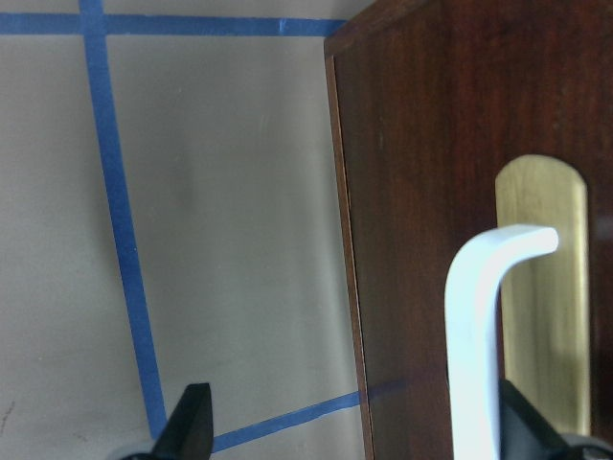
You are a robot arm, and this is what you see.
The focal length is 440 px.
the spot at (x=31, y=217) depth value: 218 millimetres
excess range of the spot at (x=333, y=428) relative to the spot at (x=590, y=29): 178 millimetres
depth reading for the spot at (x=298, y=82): 263 millimetres
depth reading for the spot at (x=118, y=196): 232 millimetres
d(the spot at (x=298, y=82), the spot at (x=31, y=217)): 160 millimetres
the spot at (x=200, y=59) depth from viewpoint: 241 millimetres
